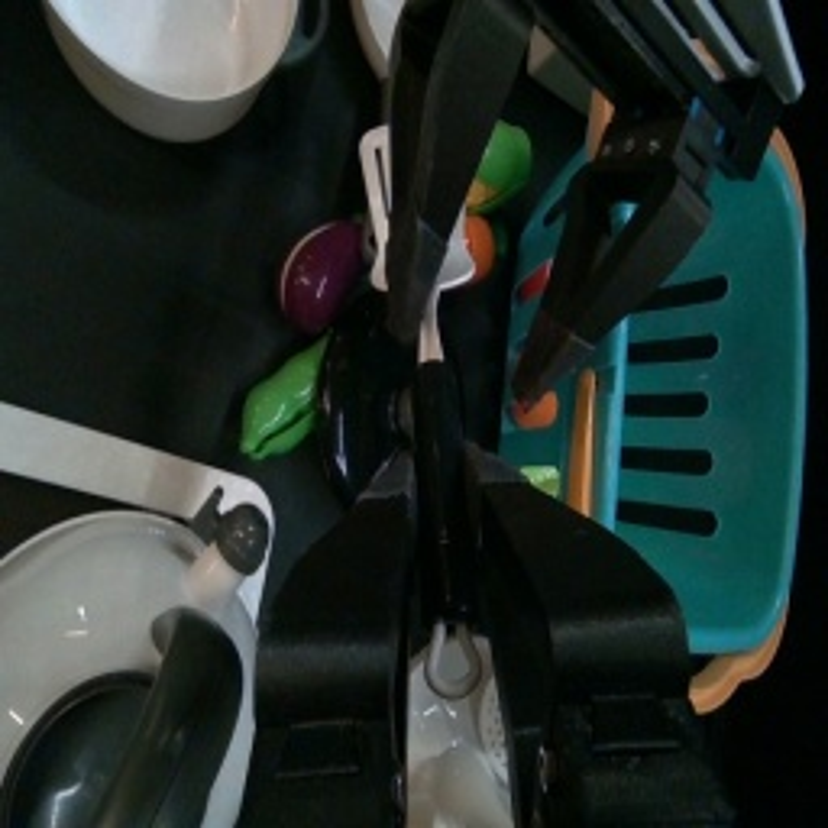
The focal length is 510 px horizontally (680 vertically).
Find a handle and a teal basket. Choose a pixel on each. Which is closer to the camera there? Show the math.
Handle: pixel (166, 777), depth ~ 12.5 cm
Teal basket: pixel (700, 438), depth ~ 37.3 cm
Comparison: 12.5 < 37.3
Closer to the camera: handle
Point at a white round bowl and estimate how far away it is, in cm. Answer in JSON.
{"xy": [169, 69], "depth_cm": 25.5}
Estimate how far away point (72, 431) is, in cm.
21.3
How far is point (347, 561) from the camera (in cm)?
8.8
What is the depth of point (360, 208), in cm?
31.6
